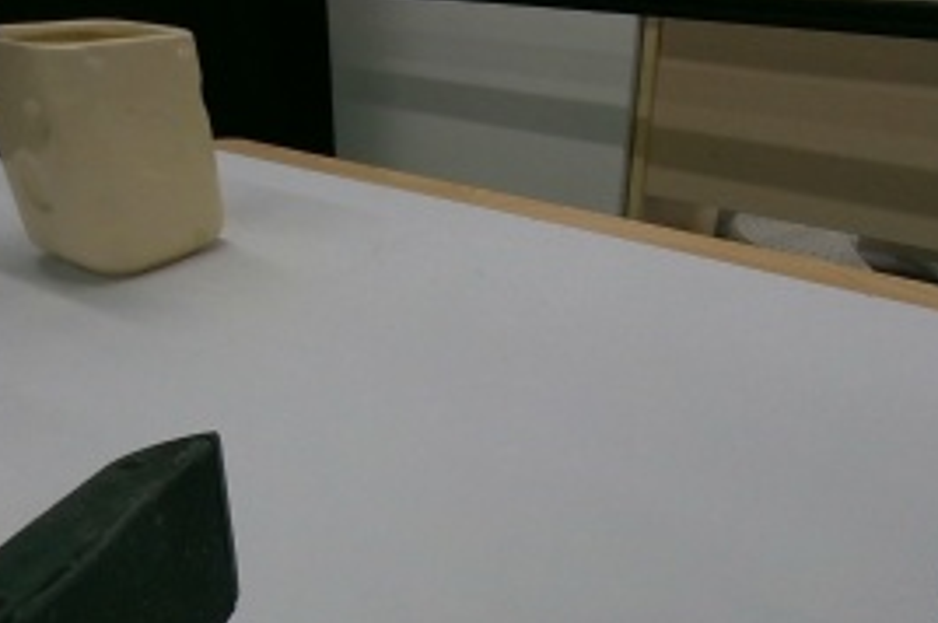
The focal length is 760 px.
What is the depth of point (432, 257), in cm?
42.5
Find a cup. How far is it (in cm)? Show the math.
Location: (85, 82)
Opposite edges: (1, 160), (208, 124)
Apparent span = sqrt((208 - 1)**2 + (160 - 124)**2) = 210 px
Real span ~ 10.1 cm
Depth = focal length * real span / apparent span = 760 * 10.1 / 210 = 36.6 cm
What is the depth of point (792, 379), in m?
0.317
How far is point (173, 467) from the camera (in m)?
0.082
